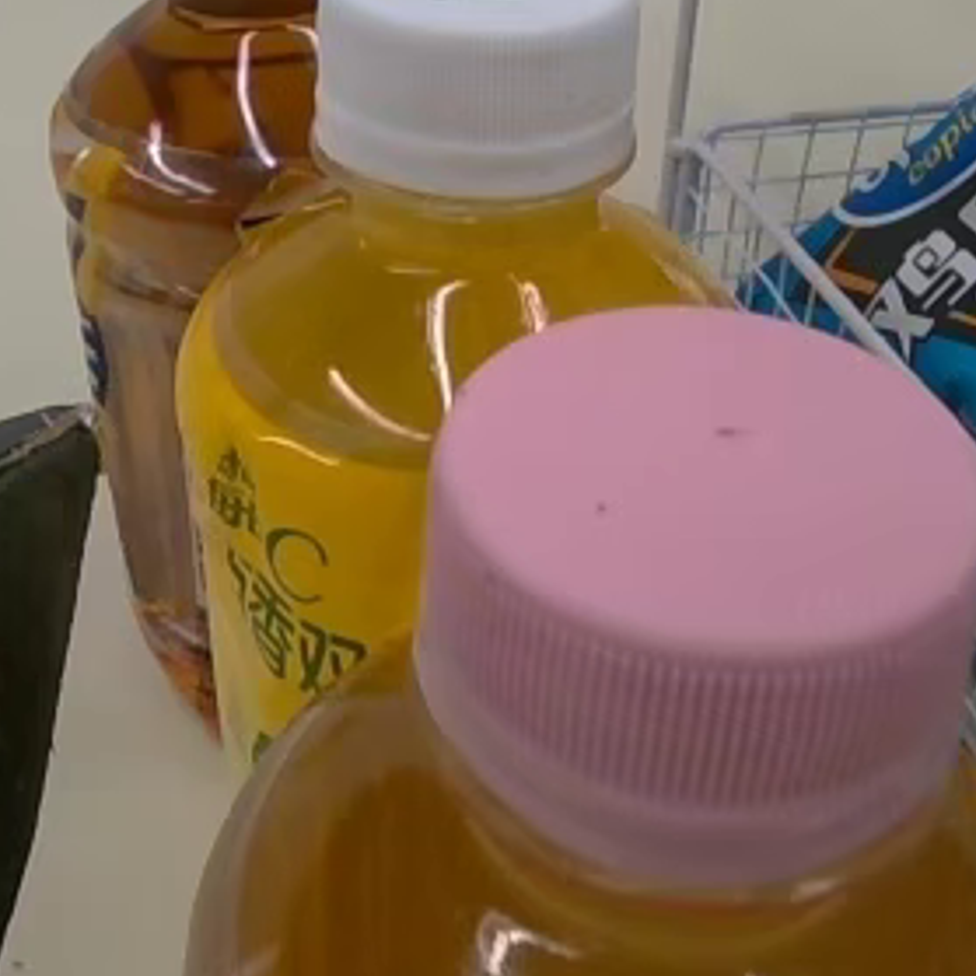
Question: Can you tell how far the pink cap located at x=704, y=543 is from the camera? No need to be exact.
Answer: Somewhere near 0.07 m.

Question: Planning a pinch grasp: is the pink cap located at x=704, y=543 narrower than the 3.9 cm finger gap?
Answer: Yes

